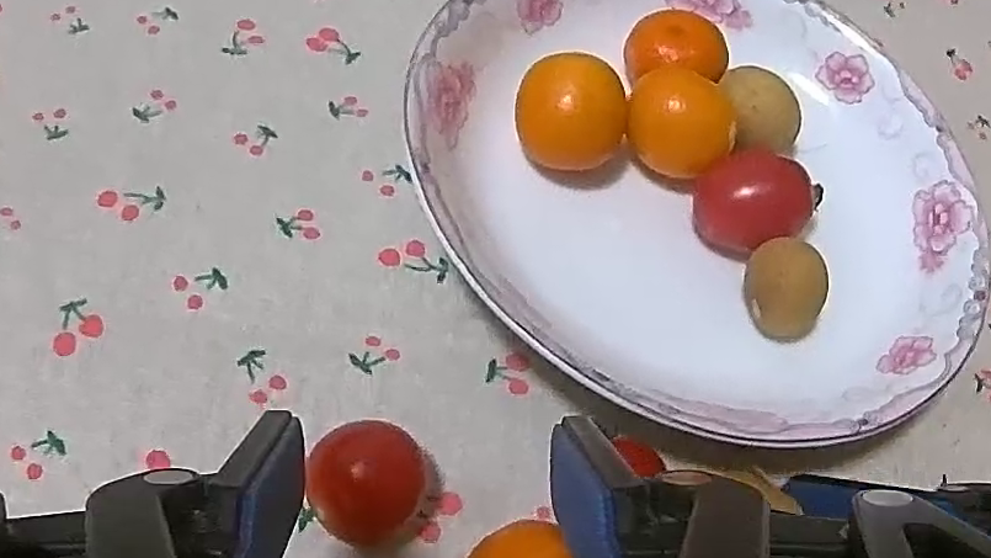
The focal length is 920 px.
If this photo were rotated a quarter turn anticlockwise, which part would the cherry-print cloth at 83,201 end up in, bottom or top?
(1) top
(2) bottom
2
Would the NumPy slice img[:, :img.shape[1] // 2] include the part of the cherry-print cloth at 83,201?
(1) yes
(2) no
1
